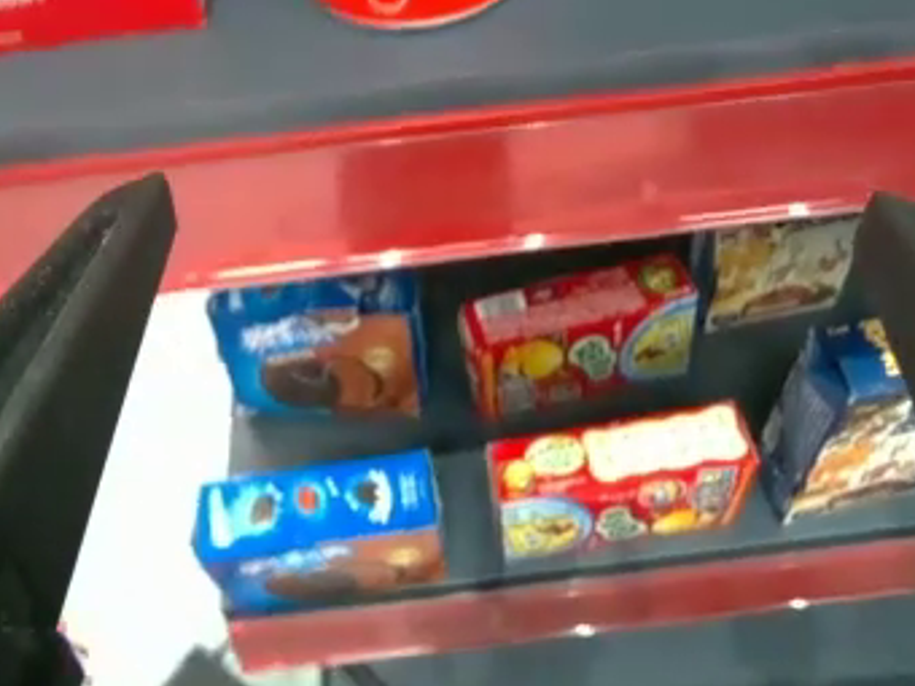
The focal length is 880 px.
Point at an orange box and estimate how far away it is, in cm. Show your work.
Pixel: (625, 480)
Edge pixels: (500, 502), (757, 458)
Apparent span = √((757 - 500)² + (502 - 458)²) = 261 px
Physical span ≈ 15.1 cm
Depth = focal length × physical span / apparent span = 880 × 15.1 / 261 = 50.9 cm
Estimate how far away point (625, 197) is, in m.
0.239
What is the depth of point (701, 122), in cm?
23.2
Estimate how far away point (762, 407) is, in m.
0.615
